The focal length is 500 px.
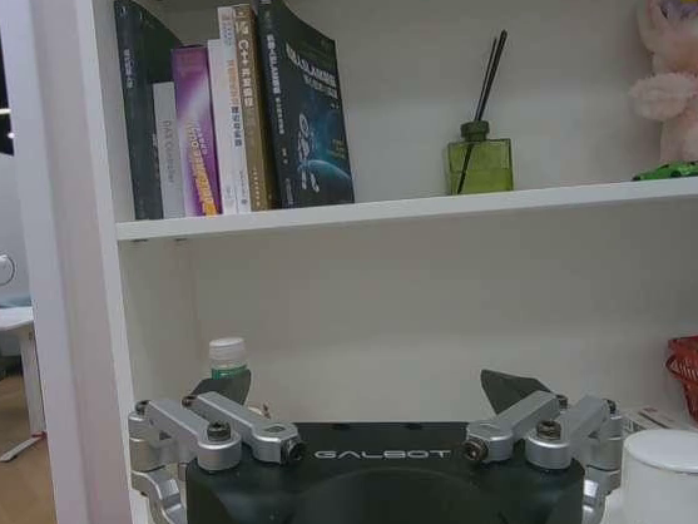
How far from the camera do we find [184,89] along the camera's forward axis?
57.6 centimetres

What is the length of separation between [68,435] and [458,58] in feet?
2.768

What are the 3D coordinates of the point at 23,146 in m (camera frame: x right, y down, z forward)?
(-0.449, -0.160, 0.671)

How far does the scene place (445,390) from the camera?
0.767 m

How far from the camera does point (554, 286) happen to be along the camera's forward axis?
0.759m

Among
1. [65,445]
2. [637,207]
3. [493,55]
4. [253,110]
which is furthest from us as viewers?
[65,445]

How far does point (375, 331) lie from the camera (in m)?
0.763

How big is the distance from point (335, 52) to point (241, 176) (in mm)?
287

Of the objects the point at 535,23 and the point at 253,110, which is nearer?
the point at 253,110

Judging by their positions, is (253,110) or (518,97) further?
(518,97)

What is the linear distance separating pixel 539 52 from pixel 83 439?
0.929m

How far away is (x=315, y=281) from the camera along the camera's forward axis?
758 mm

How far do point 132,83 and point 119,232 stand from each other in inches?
7.00

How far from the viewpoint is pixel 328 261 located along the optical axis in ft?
2.482

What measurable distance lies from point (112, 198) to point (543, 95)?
0.616 metres

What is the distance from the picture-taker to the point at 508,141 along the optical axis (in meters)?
0.705

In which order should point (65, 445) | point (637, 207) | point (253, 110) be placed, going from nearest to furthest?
point (253, 110), point (637, 207), point (65, 445)

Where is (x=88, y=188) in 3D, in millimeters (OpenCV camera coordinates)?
(-341, -96, 640)

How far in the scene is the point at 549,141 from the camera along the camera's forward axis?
2.461ft

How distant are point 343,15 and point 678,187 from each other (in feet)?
1.652

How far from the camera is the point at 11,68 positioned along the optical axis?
2.027 feet

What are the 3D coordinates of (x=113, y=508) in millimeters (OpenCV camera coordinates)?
(-380, 397, 781)
